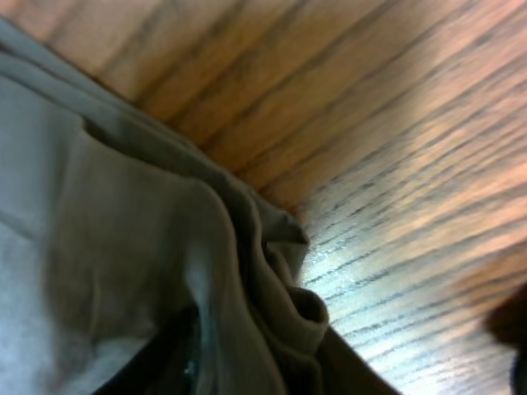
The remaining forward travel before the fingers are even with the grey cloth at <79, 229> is 0.8 centimetres.
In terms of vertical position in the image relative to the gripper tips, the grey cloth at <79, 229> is further up.
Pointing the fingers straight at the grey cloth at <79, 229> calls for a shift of 4.3 centimetres to the left and 2.5 centimetres up.
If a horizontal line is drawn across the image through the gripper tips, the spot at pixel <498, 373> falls below it.
